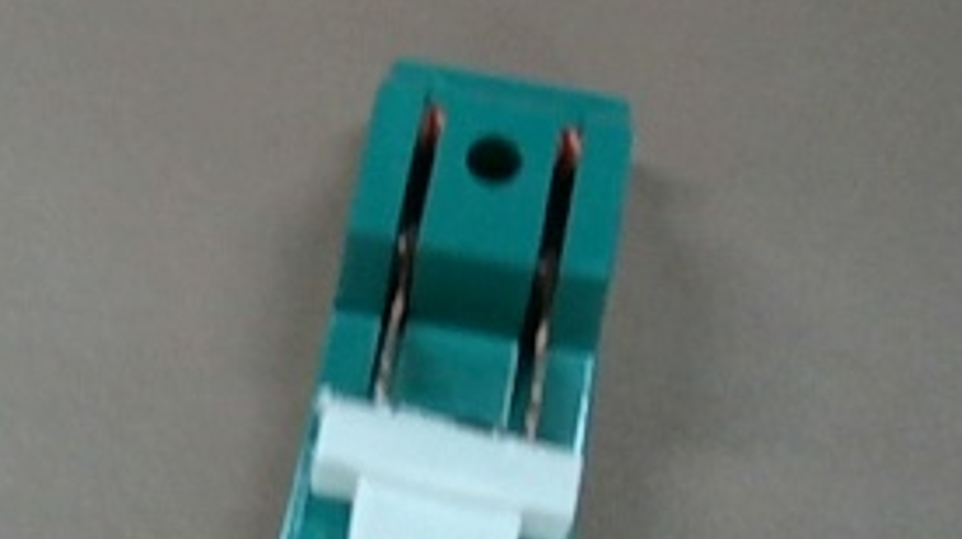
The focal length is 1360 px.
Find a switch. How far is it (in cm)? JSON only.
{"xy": [467, 418], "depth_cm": 20.3}
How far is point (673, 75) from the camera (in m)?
0.268
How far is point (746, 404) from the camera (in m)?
0.239
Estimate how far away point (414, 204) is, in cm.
21.1
